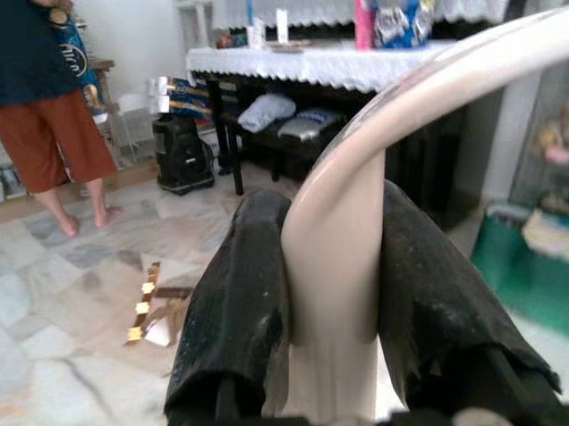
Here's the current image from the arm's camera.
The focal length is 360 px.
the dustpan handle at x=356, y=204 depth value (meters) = 0.062
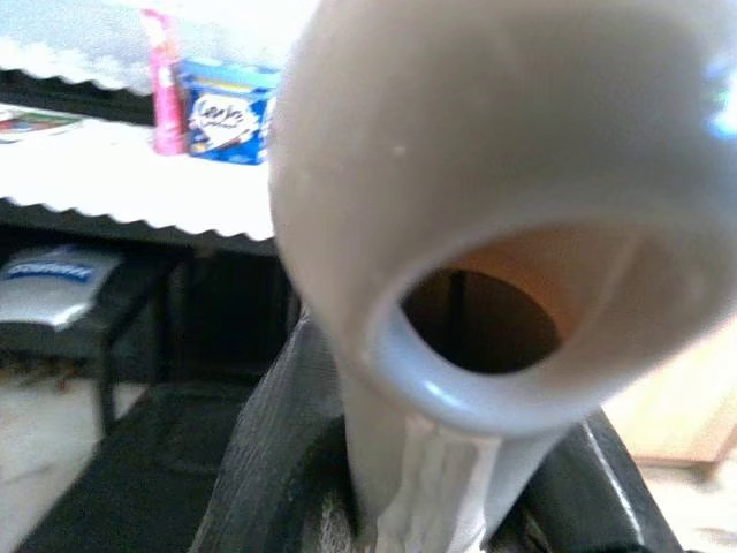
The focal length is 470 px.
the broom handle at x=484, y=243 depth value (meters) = 0.067
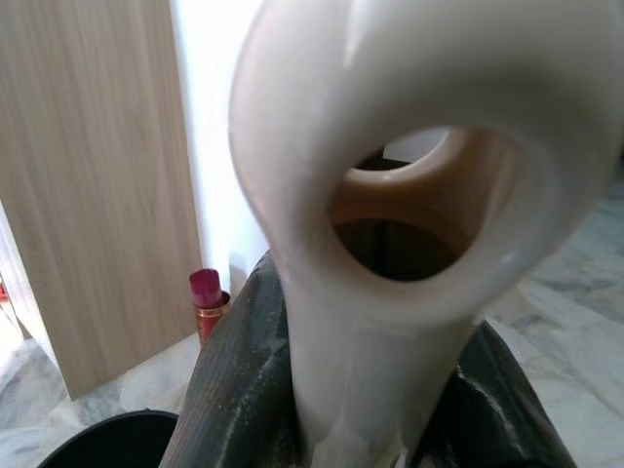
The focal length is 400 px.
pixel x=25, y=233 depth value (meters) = 0.841
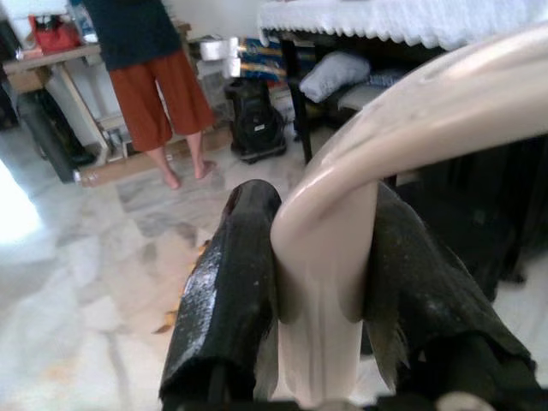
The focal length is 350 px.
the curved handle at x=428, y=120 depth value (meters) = 0.066
